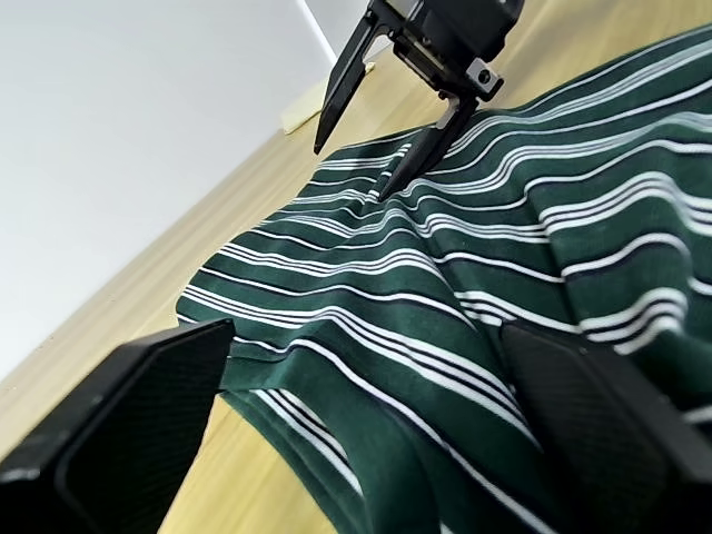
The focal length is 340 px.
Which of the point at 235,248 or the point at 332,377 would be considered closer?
the point at 332,377

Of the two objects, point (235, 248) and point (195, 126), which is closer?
point (235, 248)

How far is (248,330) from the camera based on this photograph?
0.180 meters

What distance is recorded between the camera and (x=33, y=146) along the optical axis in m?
0.478

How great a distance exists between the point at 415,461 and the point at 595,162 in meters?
0.143

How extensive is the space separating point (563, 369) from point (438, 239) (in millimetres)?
105

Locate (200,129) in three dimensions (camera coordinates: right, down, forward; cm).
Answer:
(-30.9, -30.3, 64.4)

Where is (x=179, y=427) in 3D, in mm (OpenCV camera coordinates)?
(-38, 29, 71)

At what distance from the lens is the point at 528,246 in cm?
13.6

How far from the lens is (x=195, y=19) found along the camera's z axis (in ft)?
2.025

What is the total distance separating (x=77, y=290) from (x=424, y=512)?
0.666 m

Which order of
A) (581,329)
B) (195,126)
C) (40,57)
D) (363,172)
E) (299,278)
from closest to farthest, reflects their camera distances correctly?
(581,329), (299,278), (363,172), (40,57), (195,126)

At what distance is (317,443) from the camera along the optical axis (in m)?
0.106

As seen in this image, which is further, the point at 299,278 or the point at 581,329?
the point at 299,278

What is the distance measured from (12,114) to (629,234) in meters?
0.708

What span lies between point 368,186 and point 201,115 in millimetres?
535

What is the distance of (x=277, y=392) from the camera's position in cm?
12.7

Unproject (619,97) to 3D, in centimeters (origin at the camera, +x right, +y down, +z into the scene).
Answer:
(12.8, -9.5, 16.7)

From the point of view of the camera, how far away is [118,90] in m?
0.546

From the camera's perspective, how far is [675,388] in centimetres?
7.0

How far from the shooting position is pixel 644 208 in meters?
0.109

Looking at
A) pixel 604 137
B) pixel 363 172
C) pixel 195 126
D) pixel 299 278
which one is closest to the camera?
pixel 604 137

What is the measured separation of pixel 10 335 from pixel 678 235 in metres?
0.726
